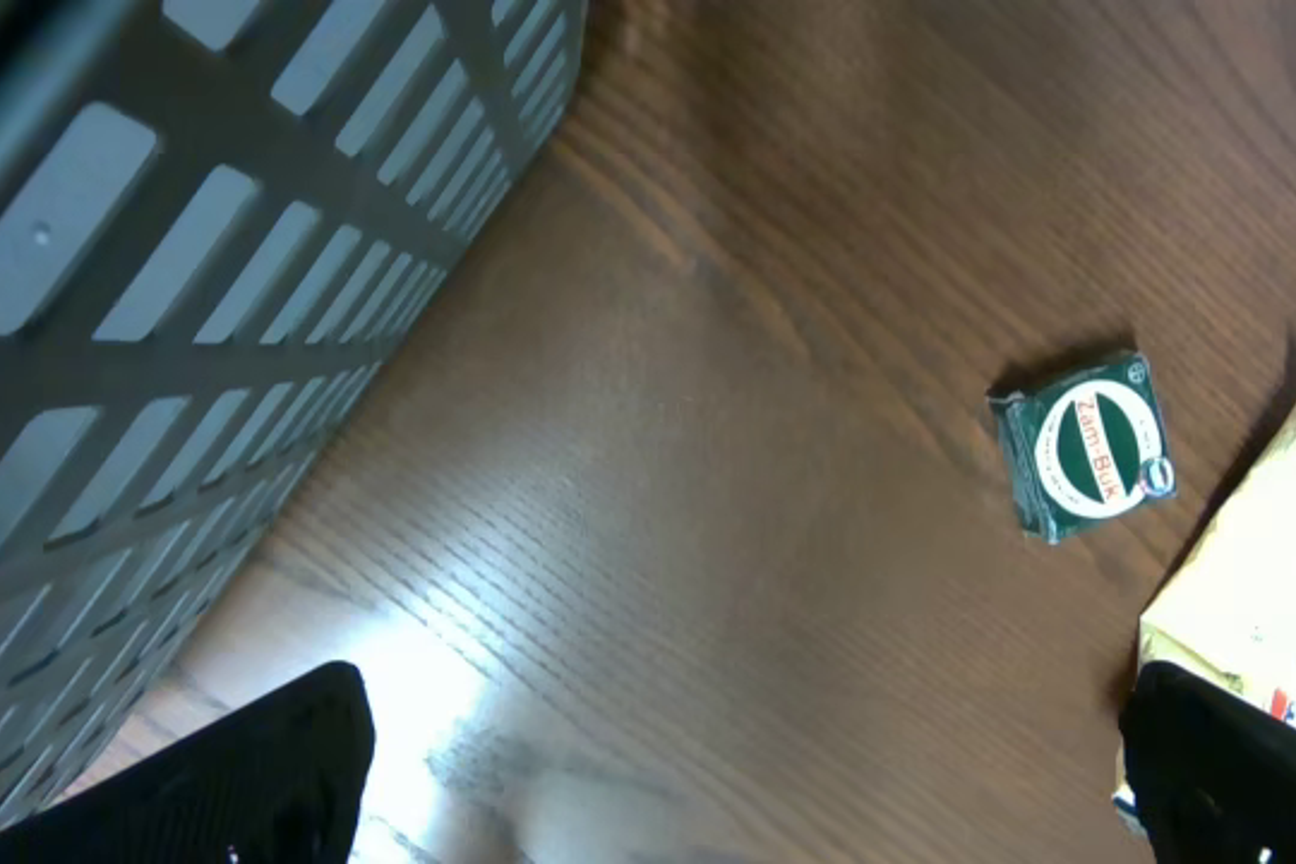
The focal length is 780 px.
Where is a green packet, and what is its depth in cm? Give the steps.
Position in the image: (1083, 433)
Edge pixels: (1010, 473), (1163, 423)
Apparent size = sqrt((1163 - 1010)**2 + (473 - 423)**2) = 161 px
True size ~ 6.4 cm
Depth = focal length * true size / apparent size = 780 * 6.4 / 161 = 31.0 cm
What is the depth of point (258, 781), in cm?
7.7
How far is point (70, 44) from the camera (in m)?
0.07
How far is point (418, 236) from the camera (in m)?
0.21
